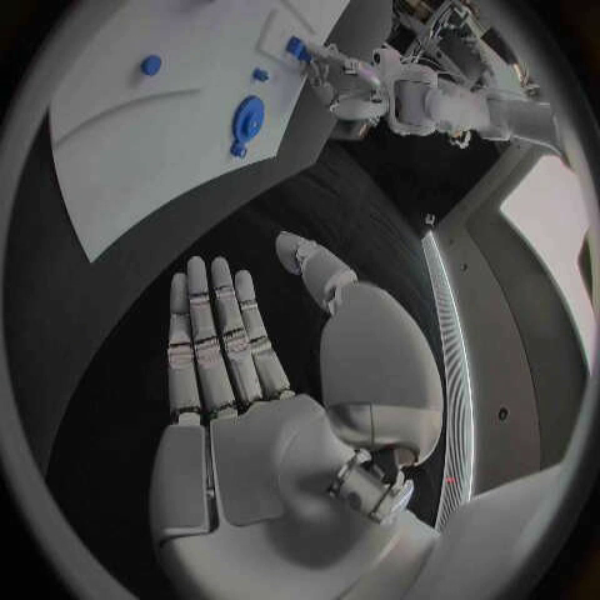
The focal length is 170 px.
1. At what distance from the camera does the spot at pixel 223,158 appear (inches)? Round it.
6 inches
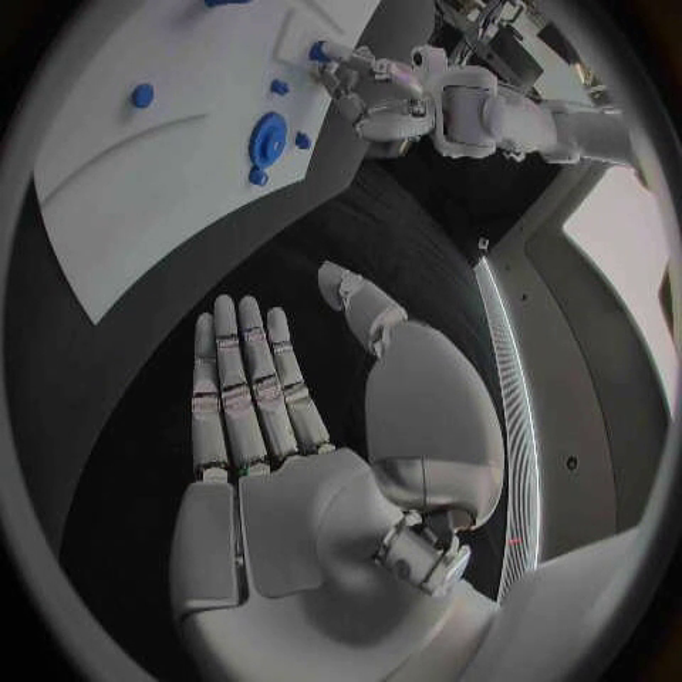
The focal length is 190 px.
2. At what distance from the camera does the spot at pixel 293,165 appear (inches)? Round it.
8 inches
